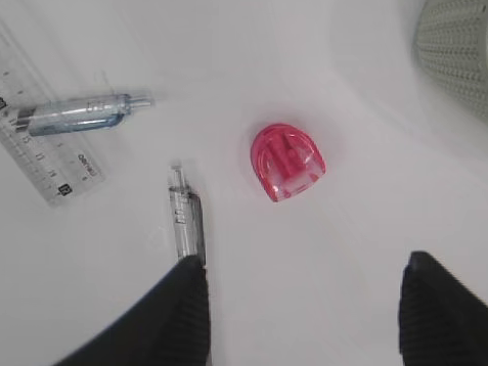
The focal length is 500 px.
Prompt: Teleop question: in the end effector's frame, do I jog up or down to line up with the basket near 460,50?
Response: Up

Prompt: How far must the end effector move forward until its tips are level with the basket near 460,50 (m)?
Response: 0.128 metres

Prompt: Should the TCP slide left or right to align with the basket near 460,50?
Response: Right

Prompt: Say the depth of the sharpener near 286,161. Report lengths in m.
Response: 0.277 metres

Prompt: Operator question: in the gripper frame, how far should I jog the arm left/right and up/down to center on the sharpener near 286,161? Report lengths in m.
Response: Left by 0.006 metres, down by 0.040 metres

